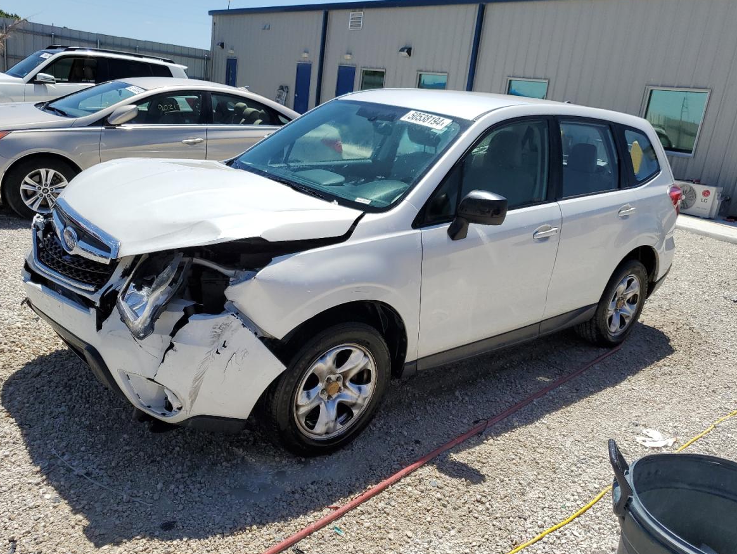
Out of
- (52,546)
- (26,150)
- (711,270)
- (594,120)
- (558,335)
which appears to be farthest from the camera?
(711,270)

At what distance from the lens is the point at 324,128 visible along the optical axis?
13.8 ft

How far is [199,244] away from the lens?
8.88ft

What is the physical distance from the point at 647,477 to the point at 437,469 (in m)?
1.27

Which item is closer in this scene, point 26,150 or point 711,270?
point 26,150

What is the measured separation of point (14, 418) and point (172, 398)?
1.10m

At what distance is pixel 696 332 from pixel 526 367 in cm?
215

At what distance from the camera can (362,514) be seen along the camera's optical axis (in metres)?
2.93

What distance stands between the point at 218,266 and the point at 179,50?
25.7 metres

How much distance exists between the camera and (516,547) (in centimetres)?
284

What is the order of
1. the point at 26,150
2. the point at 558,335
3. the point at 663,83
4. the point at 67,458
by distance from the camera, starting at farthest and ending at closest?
the point at 663,83 → the point at 26,150 → the point at 558,335 → the point at 67,458

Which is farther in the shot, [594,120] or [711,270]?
[711,270]

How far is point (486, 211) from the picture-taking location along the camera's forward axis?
3.27m

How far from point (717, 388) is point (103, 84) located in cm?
732

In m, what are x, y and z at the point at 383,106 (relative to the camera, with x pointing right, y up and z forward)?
(0.09, 1.10, 4.14)

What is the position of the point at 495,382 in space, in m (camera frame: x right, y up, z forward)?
(0.88, -0.73, 4.44)

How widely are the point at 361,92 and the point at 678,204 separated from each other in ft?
9.12

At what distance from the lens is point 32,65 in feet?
34.9

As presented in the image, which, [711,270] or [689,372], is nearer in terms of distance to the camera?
[689,372]

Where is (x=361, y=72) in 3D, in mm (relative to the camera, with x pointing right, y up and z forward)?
(-221, 6362, 19937)

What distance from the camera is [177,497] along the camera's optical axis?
9.43 ft

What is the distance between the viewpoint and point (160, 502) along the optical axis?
2.82 metres

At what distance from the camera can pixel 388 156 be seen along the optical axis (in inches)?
146
